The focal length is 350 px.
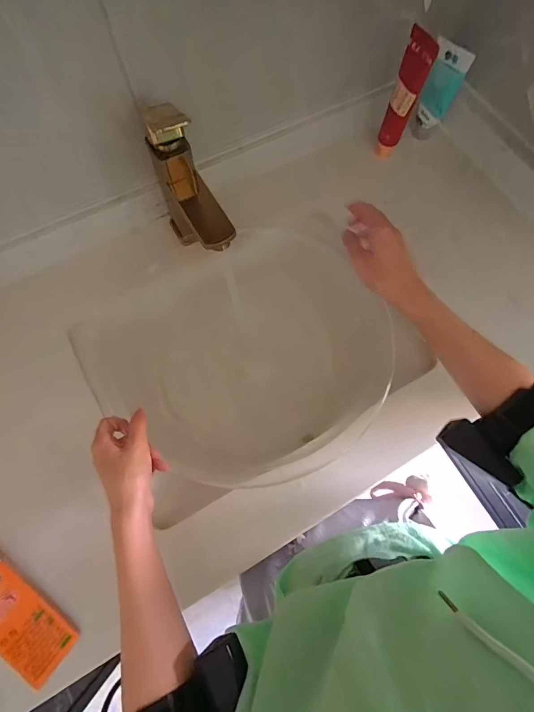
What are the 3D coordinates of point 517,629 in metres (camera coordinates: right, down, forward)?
(0.142, 0.155, 0.200)

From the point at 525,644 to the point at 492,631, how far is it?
17mm

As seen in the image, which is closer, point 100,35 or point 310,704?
point 310,704

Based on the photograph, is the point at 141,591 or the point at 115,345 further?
the point at 115,345

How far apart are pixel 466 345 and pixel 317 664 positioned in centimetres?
29.1

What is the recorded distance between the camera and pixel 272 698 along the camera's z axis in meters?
0.235

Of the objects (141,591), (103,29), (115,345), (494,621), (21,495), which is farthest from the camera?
(115,345)

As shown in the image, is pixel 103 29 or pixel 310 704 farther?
pixel 103 29

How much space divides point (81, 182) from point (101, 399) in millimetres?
278

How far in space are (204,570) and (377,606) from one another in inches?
9.07

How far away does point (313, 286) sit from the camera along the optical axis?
1.720ft

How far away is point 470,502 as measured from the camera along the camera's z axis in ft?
1.600

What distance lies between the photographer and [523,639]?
0.194 m

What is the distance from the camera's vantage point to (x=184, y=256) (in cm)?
55.2

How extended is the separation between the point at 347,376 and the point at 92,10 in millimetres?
464

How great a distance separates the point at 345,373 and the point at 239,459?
0.591 feet

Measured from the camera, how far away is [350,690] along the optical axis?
206 millimetres

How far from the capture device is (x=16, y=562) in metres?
0.389

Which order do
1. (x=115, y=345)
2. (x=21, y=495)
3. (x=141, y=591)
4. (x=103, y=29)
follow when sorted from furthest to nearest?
(x=115, y=345) > (x=21, y=495) > (x=103, y=29) > (x=141, y=591)

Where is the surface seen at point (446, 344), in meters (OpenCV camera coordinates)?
(0.181, -0.011, 0.354)

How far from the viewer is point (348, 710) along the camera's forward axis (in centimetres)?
19.7

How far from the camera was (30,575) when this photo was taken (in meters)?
0.390

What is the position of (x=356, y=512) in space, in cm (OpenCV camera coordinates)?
(12.6, 22.1, 49.7)
